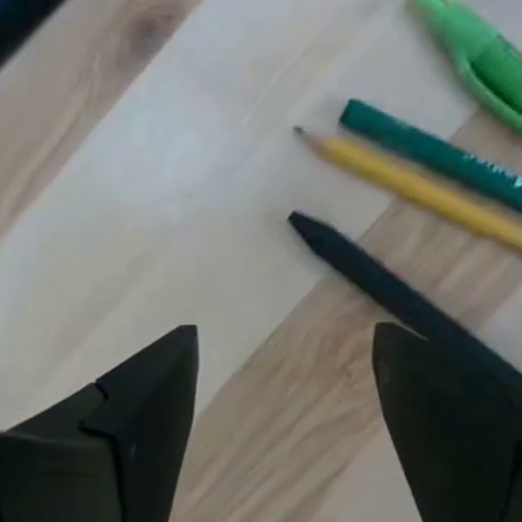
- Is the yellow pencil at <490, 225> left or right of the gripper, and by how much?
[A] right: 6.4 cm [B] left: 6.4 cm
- A
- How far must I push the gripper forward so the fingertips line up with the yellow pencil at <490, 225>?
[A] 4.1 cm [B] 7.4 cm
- A
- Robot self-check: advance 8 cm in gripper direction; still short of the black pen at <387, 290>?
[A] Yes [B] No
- B
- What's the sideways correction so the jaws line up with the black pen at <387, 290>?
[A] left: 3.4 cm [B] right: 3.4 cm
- B
